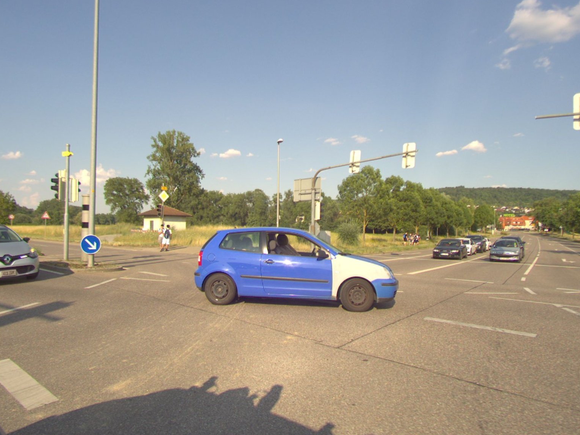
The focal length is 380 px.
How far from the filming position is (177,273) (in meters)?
12.1

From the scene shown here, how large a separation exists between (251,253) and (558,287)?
30.9 feet

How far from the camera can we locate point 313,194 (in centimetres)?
2501

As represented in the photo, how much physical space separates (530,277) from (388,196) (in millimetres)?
27327

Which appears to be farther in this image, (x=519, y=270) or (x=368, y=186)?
(x=368, y=186)

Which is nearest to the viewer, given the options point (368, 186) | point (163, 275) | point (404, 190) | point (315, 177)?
point (163, 275)

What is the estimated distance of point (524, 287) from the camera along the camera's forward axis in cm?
1090

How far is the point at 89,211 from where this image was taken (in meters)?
12.8

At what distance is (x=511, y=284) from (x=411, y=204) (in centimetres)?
3881

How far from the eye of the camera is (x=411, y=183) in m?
51.0

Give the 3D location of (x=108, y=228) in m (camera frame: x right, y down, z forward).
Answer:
(-34.80, 2.04, 71.05)

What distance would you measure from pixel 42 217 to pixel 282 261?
4297 cm

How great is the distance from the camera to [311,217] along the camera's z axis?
24.9 metres

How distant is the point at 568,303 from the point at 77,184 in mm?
15221

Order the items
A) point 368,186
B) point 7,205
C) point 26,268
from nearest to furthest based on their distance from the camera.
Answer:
point 26,268, point 368,186, point 7,205

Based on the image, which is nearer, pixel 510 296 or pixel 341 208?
pixel 510 296

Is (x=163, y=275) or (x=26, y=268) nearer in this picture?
(x=26, y=268)

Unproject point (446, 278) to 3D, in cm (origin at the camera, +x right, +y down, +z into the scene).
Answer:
(520, 198, 1290)

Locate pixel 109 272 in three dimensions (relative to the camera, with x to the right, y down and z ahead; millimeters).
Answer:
(-5604, 1663, 11448)

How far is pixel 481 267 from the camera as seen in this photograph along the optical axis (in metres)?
19.3

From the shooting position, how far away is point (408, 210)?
48378 millimetres

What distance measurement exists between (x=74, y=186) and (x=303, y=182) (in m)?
15.3

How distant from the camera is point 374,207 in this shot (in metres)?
39.5
